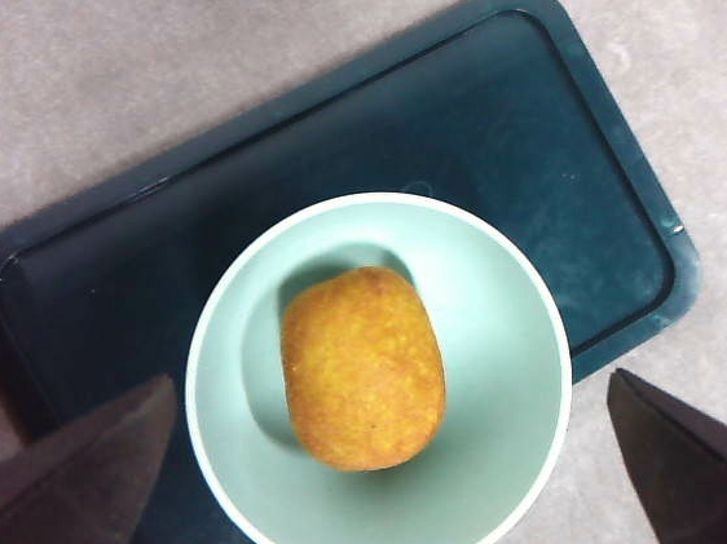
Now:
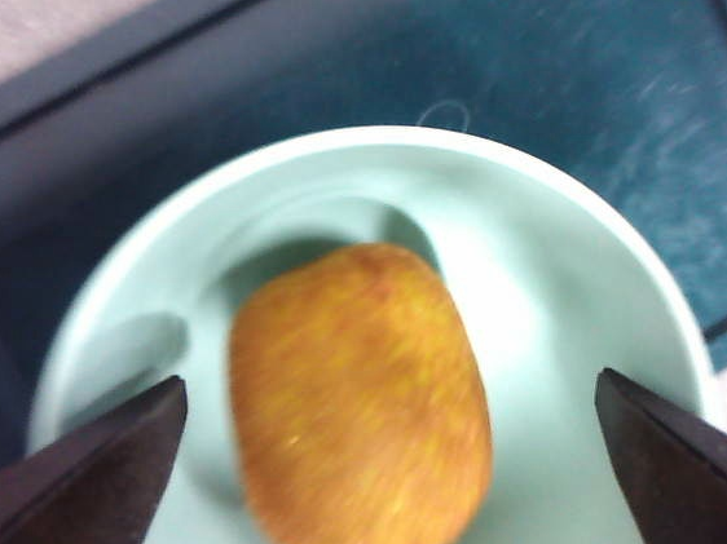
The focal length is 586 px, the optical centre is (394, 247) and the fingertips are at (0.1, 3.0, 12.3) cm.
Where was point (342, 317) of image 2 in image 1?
[354, 303]
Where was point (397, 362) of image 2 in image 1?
[387, 330]
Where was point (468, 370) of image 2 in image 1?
[431, 339]
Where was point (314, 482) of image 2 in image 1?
[336, 403]
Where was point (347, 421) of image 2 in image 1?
[356, 365]
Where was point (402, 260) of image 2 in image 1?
[389, 274]
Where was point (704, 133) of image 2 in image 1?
[587, 204]
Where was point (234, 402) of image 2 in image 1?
[286, 360]
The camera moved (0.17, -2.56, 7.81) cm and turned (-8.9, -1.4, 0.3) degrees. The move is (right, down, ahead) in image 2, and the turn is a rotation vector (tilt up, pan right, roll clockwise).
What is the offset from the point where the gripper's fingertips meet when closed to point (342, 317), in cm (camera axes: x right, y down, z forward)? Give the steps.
In image 1: (354, 303)
Lens distortion: small
With the camera's turn undone = (354, 303) rotated by (8.9, 1.4, -0.3) degrees = (369, 212)
Shift in y = 212 − 317 = -105 px
Pixels from centre = 212 − 247 = -35 px
Depth = (focal length × move down − pixels from centre × move ahead) / shift = (586 × (-2.56) − (-35) × 7.81) / (-105) = (-1500.16 − (-273.35)) / (-105) = -1226.81 / (-105) = 11.7 cm
Right of the camera = (x − centre x) × depth / focal length = (342 − 394) × 11.7 / 586 = -1.0 cm
Down from the camera = (y − centre y) × depth / focal length = (317 − 247) × 11.7 / 586 = 1.4 cm
From the fingertips = (right, down, depth) − fingertips = (-1.0, 1.4, 11.7) − (0.1, 3.0, 12.3) = (-1.1, -1.6, -0.6) cm
Between the fingers? maybe
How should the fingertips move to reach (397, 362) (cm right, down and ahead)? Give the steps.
In image 1: (387, 330)
Lens distortion: small
With the camera's turn undone = (387, 330) rotated by (8.9, 1.4, -0.3) degrees = (402, 238)
Shift in y = 238 − 362 = -124 px
Pixels from centre = 238 − 247 = -9 px
Depth = (focal length × move down − pixels from centre × move ahead) / shift = (586 × (-2.56) − (-9) × 7.81) / (-124) = (-1500.16 − (-70.29)) / (-124) = -1429.87 / (-124) = 11.5 cm
Right of the camera = (x − centre x) × depth / focal length = (397 − 394) × 11.5 / 586 = 0.1 cm
Down from the camera = (y − centre y) × depth / focal length = (362 − 247) × 11.5 / 586 = 2.3 cm
From the fingertips = (right, down, depth) − fingertips = (0.1, 2.3, 11.5) − (0.1, 3.0, 12.3) = (0.0, -0.7, -0.8) cm
Between the fingers? yes
